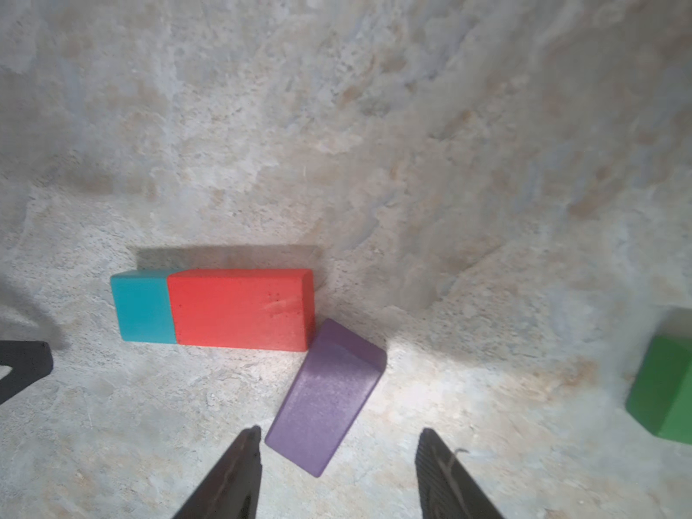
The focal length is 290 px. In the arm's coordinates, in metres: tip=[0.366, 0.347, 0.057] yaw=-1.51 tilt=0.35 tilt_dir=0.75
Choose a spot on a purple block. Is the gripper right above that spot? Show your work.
Purple block: at (344, 364)
Spot straight below the gripper: (352, 395)
Gap right in the picture ≈ -0.004 m
Gap up in the picture ≈ 0.012 m
Picture right, in the arm's axes = (cos(yaw), sin(yaw)) = (cos(-1.51), sin(-1.51)) = (0.061, -0.998)
Picture up, in the arm's axes = (-sin(yaw), cos(yaw)) = (0.998, 0.061)
Move = gap right · picture right + gap up · picture up = -0.004 · (0.061, -0.998) + 0.012 · (0.998, 0.061) = (0.012, 0.005) m
New position = tip + move = (0.366, 0.347) + (0.012, 0.005) = (0.378, 0.352) m
Length of the move = √(0.012² + 0.005²) = 0.013 m
Lined up (within 0.02 m)? 0.013 < 0.02, so yes
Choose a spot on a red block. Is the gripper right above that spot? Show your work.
Red block: at (234, 309)
Spot straight below the gripper: (352, 395)
Gap right in the picture ≈ -0.050 m
Gap up in the picture ≈ 0.030 m
Picture right, in the arm's axes = (cos(yaw), sin(yaw)) = (cos(-1.51), sin(-1.51)) = (0.061, -0.998)
Picture up, in the arm's axes = (-sin(yaw), cos(yaw)) = (0.998, 0.061)
Move = gap right · picture right + gap up · picture up = -0.050 · (0.061, -0.998) + 0.030 · (0.998, 0.061) = (0.027, 0.052) m
New position = tip + move = (0.366, 0.347) + (0.027, 0.052) = (0.393, 0.399) m
Length of the move = √(0.027² + 0.052²) = 0.059 m
Lined up (within 0.02 m)? 0.059 ≥ 0.02, so no
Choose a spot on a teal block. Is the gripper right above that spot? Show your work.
Teal block: at (139, 287)
Spot straight below the gripper: (352, 395)
Gap right in the picture ≈ -0.096 m
Gap up in the picture ≈ 0.037 m
Picture right, in the arm's axes = (cos(yaw), sin(yaw)) = (cos(-1.51), sin(-1.51)) = (0.061, -0.998)
Picture up, in the arm's axes = (-sin(yaw), cos(yaw)) = (0.998, 0.061)
Move = gap right · picture right + gap up · picture up = -0.096 · (0.061, -0.998) + 0.037 · (0.998, 0.061) = (0.031, 0.098) m
New position = tip + move = (0.366, 0.347) + (0.031, 0.098) = (0.397, 0.445) m
Length of the move = √(0.031² + 0.098²) = 0.103 m
Lined up (within 0.02 m)? 0.103 ≥ 0.02, so no
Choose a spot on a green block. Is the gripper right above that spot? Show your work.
Green block: at (681, 381)
Spot straight below the gripper: (352, 395)
Gap right in the picture ≈ 0.105 m
Gap up in the picture ≈ 0.021 m
Picture right, in the arm's axes = (cos(yaw), sin(yaw)) = (cos(-1.51), sin(-1.51)) = (0.061, -0.998)
Picture up, in the arm's axes = (-sin(yaw), cos(yaw)) = (0.998, 0.061)
Move = gap right · picture right + gap up · picture up = 0.105 · (0.061, -0.998) + 0.021 · (0.998, 0.061) = (0.027, -0.104) m
New position = tip + move = (0.366, 0.347) + (0.027, -0.104) = (0.393, 0.243) m
Length of the move = √(0.027² + (-0.104)²) = 0.107 m
Lined up (within 0.02 m)? 0.107 ≥ 0.02, so no
